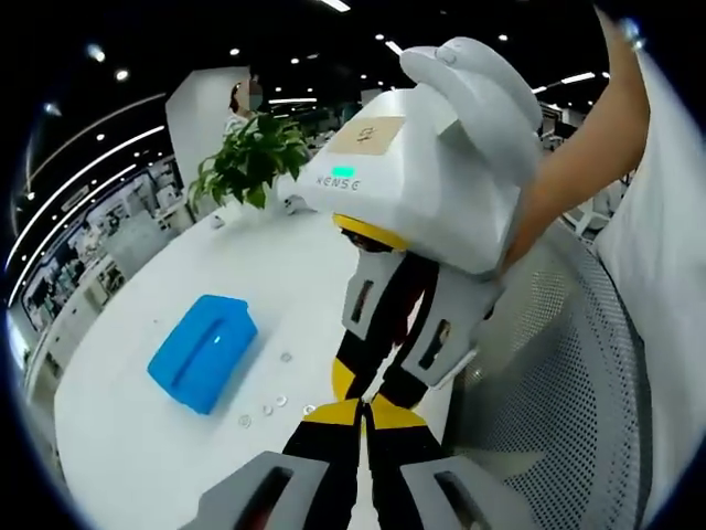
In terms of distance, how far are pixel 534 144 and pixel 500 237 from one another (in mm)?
31

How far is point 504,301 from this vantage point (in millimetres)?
251

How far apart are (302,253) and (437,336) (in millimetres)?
420

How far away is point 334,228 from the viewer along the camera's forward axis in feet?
1.819

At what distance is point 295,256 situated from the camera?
472 mm

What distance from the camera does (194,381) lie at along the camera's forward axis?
0.199 meters

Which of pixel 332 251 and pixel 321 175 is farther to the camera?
pixel 332 251

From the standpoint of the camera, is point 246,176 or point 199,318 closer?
point 199,318

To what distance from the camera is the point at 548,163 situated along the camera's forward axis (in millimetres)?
103

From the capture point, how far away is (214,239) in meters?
0.663

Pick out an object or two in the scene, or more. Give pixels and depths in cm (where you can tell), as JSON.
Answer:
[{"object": "mesh chair", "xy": [563, 366]}, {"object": "blue container", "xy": [201, 351], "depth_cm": 29.2}]

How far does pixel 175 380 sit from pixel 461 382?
0.399m

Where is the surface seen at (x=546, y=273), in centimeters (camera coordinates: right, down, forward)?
(19.3, -1.4, 19.4)

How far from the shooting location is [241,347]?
0.931ft

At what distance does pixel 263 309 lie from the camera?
1.172 feet

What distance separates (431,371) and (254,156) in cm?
63.9

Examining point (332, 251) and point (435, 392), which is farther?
point (332, 251)

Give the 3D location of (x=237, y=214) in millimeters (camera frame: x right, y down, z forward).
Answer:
(-526, -292, 816)
